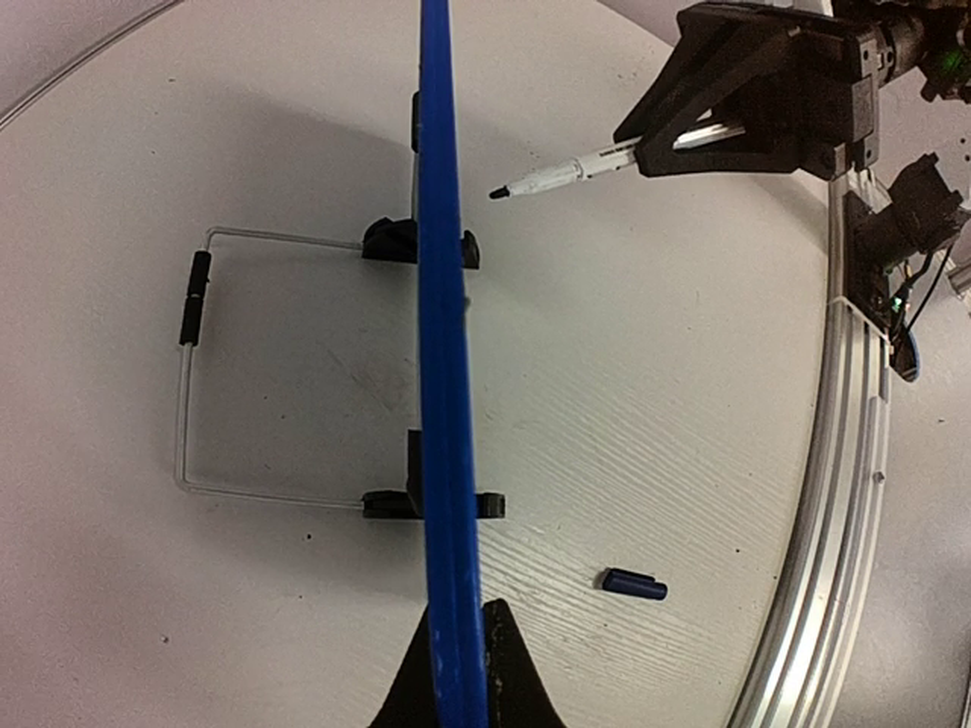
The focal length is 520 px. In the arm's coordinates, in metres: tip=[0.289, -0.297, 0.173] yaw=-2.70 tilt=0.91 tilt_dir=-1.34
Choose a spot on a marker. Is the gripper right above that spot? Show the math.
Marker: at (615, 158)
Where the gripper would land: (385, 593)
Offset right in the picture: about 0.056 m
Offset up in the picture: about 0.148 m
Picture right, in the arm's axes = (cos(yaw), sin(yaw)) = (cos(-2.70), sin(-2.70)) = (-0.904, -0.427)
Picture up, in the arm's axes = (-sin(yaw), cos(yaw)) = (0.427, -0.904)
Move = offset right * picture right + offset up * picture up = 0.056 * (-0.904, -0.427) + 0.148 * (0.427, -0.904) = (0.013, -0.158) m
Target = tip + move = (0.289, -0.297) + (0.013, -0.158) = (0.302, -0.455) m
Distance to move = sqrt(0.013^2 + (-0.158)^2) = 0.159 m
Lined up (within 0.02 m)? 0.159 >= 0.02, so no
